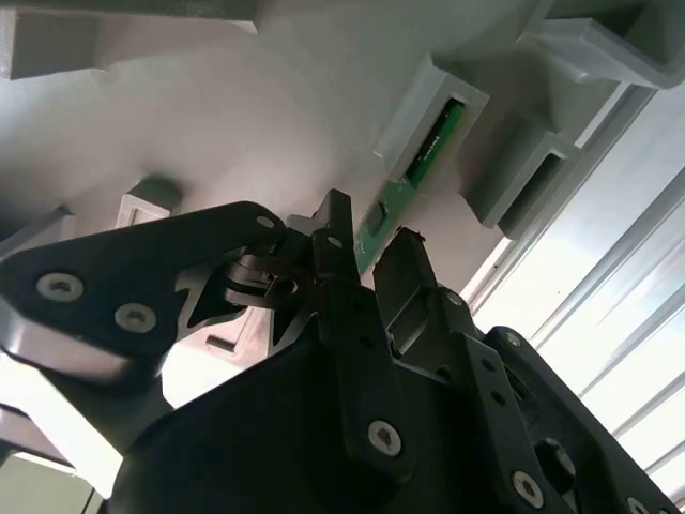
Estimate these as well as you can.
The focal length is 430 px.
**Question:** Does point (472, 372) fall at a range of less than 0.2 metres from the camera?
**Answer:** Yes.

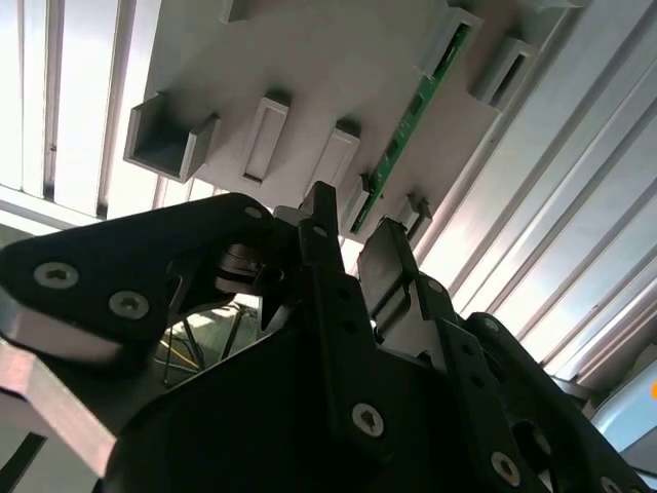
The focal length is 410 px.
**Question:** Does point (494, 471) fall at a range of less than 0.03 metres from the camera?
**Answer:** No.

